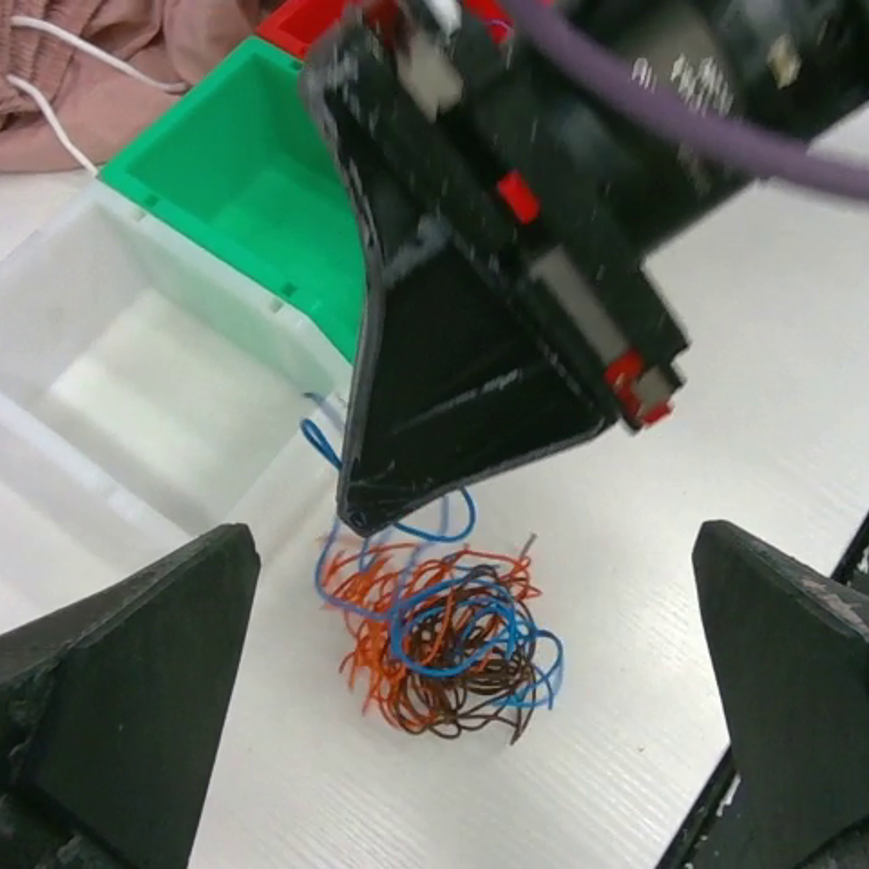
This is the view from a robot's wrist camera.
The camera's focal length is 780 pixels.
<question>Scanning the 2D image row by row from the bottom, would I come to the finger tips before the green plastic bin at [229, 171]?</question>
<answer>Yes.</answer>
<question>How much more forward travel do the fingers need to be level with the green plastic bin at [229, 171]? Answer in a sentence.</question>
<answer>Measured along the approach axis, the fingertips are short of the green plastic bin at [229, 171] by 33.4 centimeters.</answer>
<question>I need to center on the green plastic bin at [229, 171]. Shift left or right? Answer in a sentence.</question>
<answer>With the gripper as reference, the green plastic bin at [229, 171] sits to the left.</answer>
